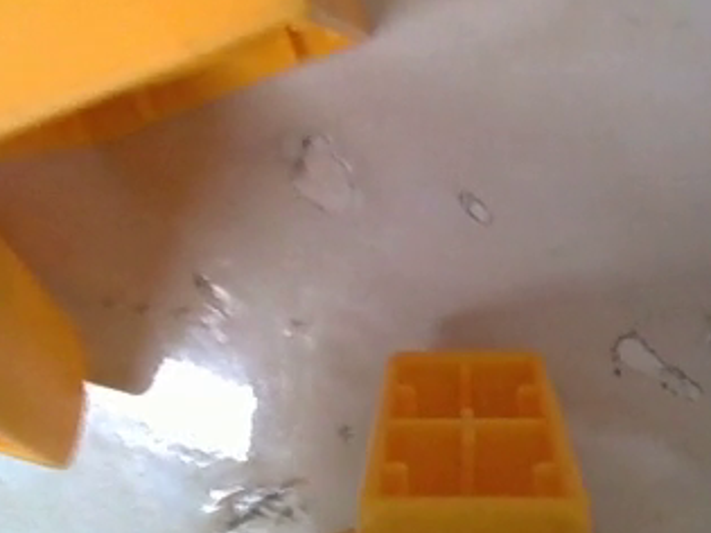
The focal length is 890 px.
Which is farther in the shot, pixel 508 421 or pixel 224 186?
pixel 224 186

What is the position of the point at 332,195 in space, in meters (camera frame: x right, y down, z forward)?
(-0.002, -0.007, 0.093)

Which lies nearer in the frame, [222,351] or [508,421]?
[508,421]

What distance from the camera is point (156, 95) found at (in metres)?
0.092

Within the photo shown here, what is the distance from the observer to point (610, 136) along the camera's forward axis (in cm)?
8.8

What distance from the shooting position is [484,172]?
3.57 inches

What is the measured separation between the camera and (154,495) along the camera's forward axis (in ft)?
0.339

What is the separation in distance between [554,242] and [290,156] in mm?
29

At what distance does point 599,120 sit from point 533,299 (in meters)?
0.020

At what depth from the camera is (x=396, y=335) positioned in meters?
0.095

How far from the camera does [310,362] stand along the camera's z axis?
97mm

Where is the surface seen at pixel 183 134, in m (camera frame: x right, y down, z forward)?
(-0.018, -0.014, 0.095)

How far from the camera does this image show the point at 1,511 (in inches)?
4.19

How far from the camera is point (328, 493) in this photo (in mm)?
100

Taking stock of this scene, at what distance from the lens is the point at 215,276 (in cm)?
9.7

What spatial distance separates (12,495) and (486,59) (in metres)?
0.072

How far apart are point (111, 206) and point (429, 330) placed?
3.6cm

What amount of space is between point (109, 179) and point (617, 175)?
5.3 centimetres

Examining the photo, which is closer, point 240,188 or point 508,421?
point 508,421

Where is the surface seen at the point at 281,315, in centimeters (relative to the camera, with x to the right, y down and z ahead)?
(-0.8, 0.5, 9.7)

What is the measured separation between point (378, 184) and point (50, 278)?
0.123 ft
